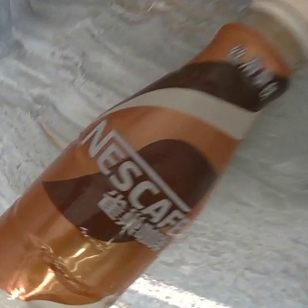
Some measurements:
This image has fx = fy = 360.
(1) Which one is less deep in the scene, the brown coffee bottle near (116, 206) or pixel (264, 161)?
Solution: brown coffee bottle near (116, 206)
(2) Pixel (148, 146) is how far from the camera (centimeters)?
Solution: 12
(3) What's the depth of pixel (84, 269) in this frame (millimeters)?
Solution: 120
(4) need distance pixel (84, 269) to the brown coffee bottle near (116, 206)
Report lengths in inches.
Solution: 1
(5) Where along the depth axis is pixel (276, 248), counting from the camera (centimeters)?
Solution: 16
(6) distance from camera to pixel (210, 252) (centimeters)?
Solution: 17
